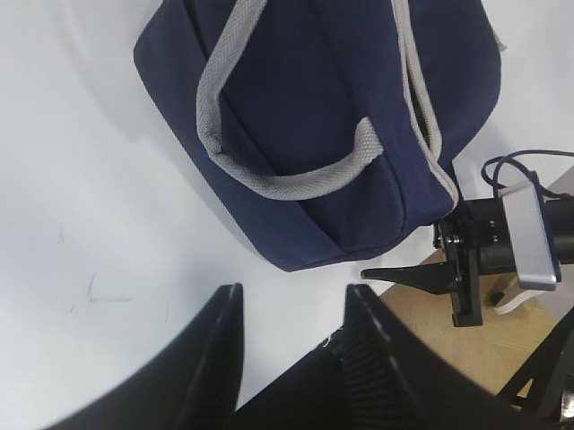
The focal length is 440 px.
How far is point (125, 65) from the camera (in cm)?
39.3
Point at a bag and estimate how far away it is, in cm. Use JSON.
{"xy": [321, 121], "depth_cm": 25.9}
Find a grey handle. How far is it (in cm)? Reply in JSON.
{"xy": [317, 183], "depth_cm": 26.2}
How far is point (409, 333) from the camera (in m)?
0.090
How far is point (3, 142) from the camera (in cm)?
34.9
